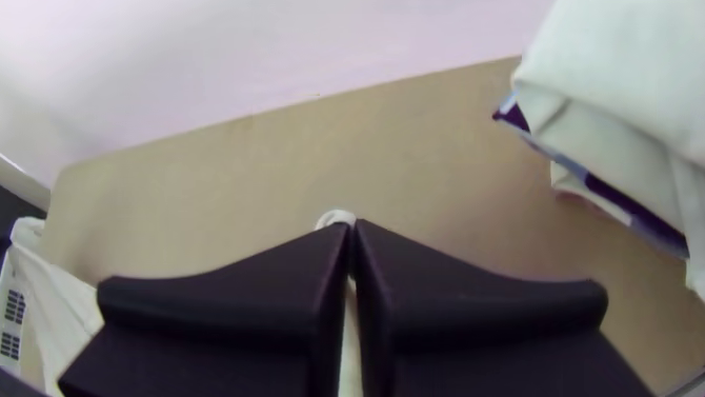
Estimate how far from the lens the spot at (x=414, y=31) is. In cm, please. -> About 32.4 centimeters.
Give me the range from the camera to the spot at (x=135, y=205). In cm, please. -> Roughly 41.5 centimeters.
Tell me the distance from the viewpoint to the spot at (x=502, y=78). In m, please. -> It's roughly 0.259 meters from the lens.
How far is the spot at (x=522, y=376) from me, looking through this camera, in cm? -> 3.7 centimeters.
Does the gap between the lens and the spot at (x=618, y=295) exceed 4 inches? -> yes
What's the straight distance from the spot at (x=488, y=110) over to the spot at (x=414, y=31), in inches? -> Estimated: 5.0 inches.
